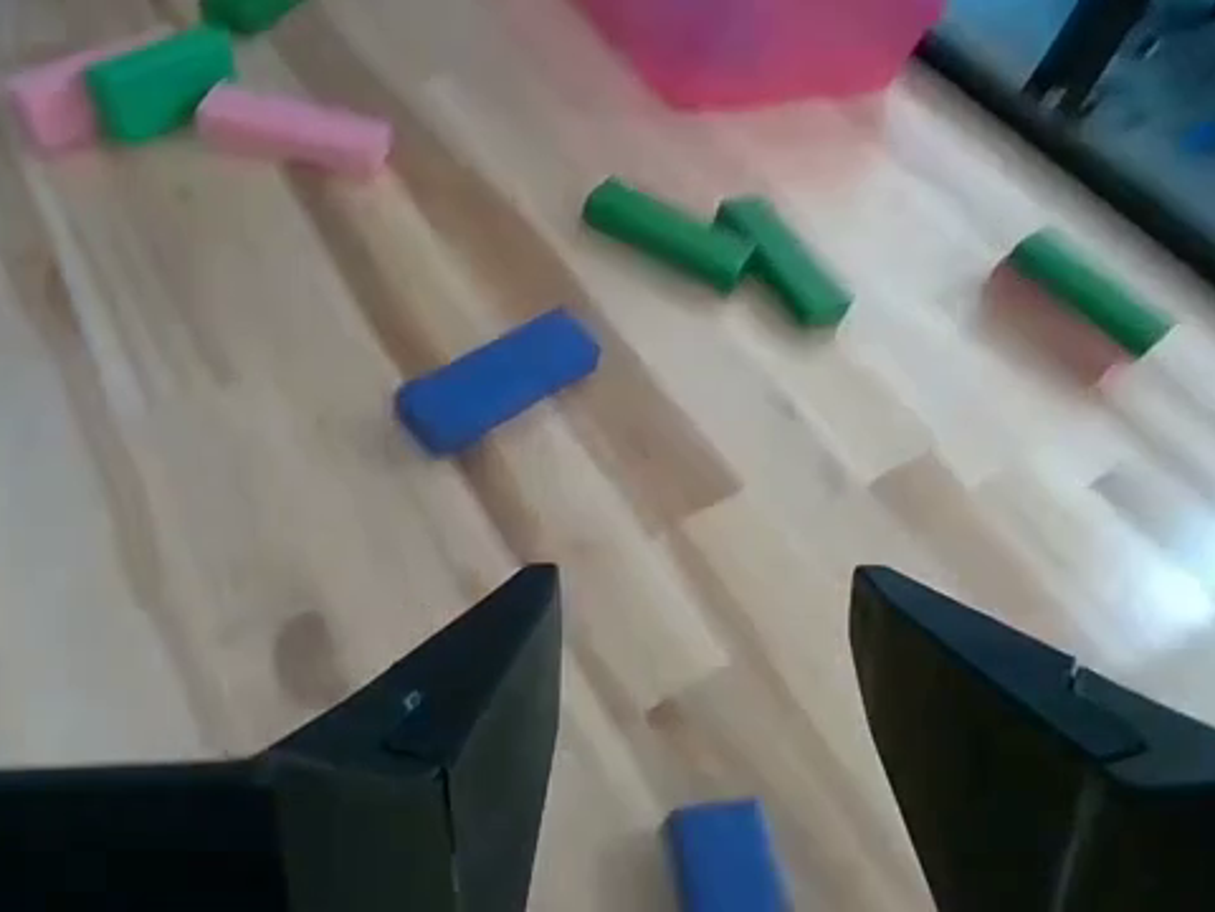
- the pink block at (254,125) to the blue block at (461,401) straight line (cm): 17.2
